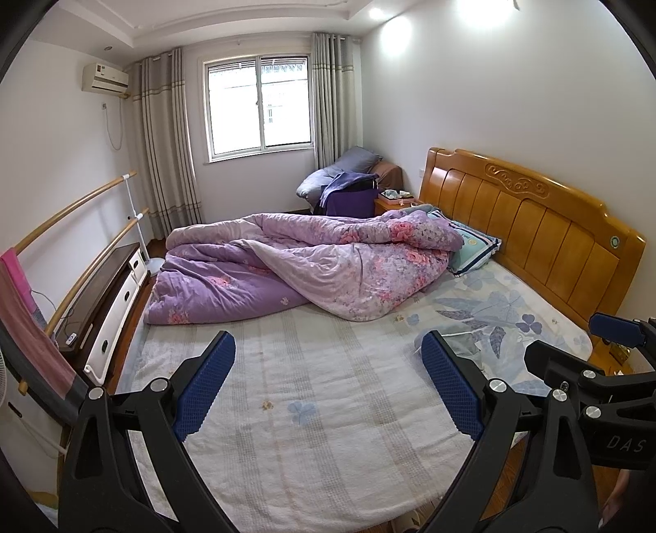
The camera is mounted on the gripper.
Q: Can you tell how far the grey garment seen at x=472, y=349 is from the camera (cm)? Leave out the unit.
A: 77.0
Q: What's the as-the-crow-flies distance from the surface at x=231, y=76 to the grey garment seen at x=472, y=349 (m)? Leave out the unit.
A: 3.617
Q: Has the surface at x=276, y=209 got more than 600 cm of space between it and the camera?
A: Nope
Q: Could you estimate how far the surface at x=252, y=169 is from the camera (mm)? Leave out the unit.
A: 2984
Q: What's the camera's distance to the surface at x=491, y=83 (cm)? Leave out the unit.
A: 108.1
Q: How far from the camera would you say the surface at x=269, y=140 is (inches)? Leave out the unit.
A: 117.2
